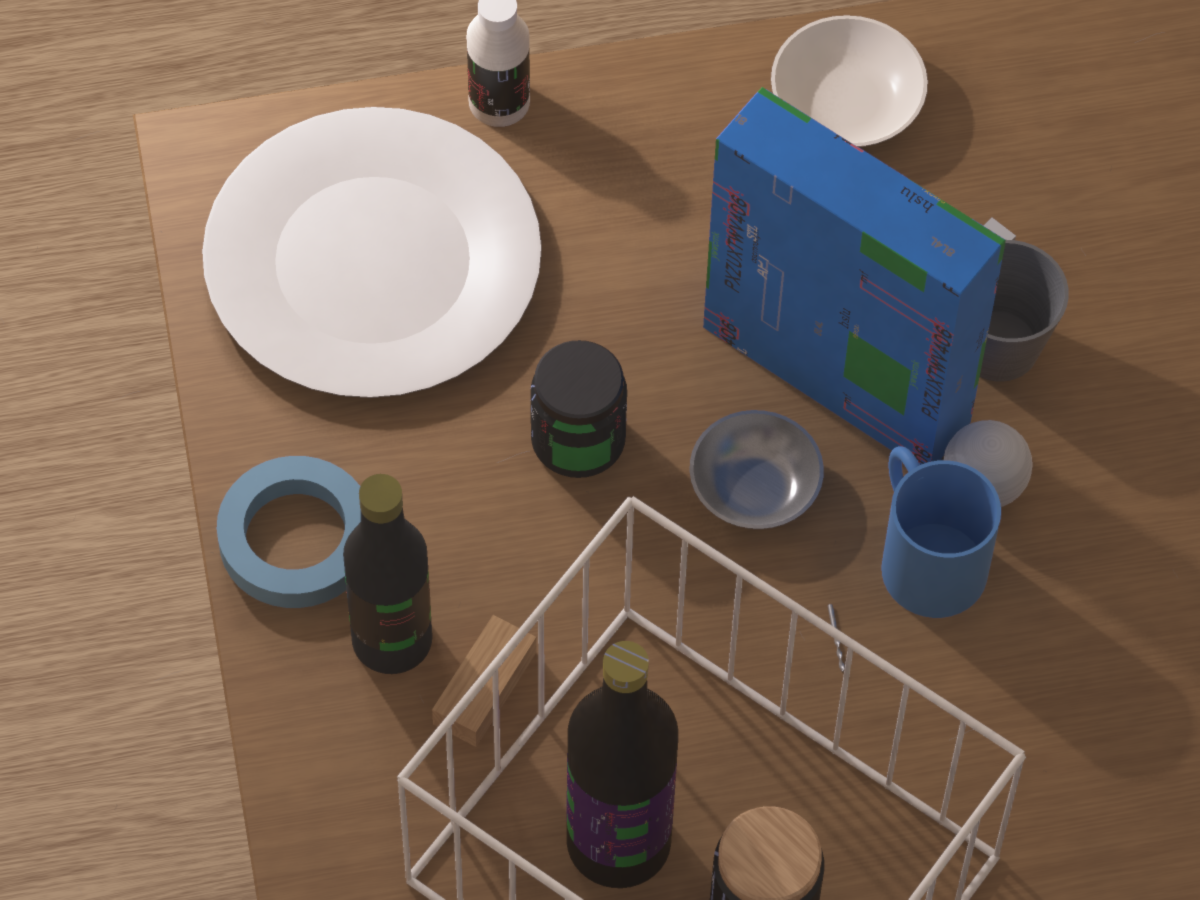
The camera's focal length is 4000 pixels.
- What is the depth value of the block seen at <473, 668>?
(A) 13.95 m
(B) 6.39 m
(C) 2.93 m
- (C)
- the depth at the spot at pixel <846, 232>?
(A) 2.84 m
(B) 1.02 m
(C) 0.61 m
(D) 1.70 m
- (A)
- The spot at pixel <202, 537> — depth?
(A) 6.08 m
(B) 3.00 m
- (B)
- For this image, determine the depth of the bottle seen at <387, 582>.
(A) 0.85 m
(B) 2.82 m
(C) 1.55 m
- (B)
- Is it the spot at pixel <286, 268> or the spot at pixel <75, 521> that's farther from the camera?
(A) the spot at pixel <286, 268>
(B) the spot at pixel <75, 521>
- (B)
